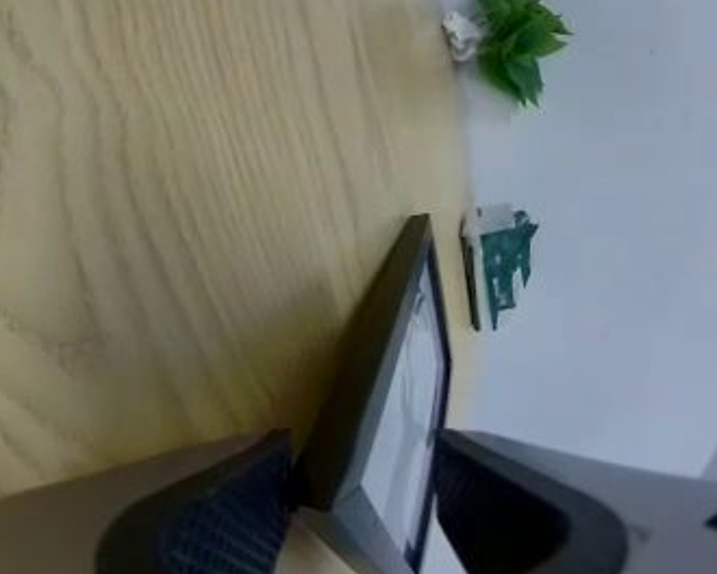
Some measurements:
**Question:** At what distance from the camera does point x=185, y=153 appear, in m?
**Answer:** about 0.081m

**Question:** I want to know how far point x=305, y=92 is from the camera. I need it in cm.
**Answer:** about 12.7cm

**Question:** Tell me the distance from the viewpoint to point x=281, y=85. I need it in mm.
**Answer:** about 114mm

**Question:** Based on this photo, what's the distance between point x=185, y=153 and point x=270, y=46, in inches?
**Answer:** about 2.5in

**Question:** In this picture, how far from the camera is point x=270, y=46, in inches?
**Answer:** about 4.2in

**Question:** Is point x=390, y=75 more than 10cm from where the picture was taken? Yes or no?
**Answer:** yes

